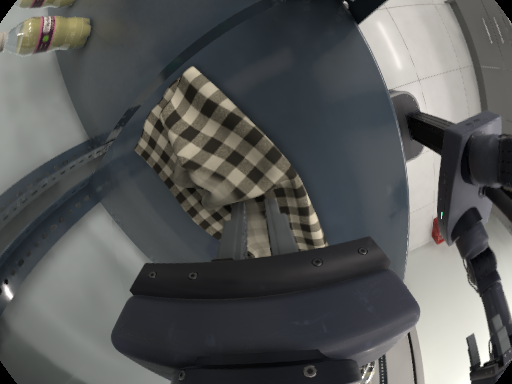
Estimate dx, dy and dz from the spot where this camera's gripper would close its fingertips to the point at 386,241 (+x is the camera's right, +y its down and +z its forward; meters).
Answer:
(0.145, 0.039, 0.001)

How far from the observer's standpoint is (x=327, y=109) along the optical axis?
11.5 centimetres

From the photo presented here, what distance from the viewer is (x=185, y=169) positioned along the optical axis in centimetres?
13.0

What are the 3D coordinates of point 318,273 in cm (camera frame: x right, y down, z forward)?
(2.3, 3.0, 6.1)

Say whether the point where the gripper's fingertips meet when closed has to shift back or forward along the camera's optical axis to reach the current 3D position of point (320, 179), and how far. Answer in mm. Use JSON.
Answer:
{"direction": "back", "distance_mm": 19}

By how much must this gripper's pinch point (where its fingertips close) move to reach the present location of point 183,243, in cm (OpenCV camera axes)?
(-9.3, 5.0, 5.7)

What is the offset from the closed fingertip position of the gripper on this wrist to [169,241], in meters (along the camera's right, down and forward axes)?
(-0.116, 0.051, 0.062)

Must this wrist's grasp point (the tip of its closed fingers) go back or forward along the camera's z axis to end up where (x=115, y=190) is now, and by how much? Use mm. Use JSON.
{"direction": "forward", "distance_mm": 35}

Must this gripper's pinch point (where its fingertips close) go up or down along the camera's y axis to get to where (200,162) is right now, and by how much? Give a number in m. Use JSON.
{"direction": "up", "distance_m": 0.037}

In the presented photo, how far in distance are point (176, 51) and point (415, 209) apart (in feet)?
6.906

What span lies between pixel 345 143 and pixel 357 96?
37 mm

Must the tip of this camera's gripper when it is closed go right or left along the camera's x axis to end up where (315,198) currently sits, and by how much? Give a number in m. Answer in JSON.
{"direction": "right", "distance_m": 0.052}

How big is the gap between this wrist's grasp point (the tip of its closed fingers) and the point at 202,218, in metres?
0.062

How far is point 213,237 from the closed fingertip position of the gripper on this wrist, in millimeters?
71

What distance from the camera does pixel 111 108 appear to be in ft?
0.620

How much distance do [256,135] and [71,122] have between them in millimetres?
369

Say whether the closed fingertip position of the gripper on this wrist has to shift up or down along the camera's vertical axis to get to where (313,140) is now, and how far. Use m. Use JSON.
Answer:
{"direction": "up", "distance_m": 0.054}

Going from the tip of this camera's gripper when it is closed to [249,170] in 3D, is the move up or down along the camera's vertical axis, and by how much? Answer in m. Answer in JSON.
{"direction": "up", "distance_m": 0.032}

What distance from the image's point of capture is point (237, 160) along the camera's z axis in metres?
0.133

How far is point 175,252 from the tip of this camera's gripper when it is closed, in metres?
0.153
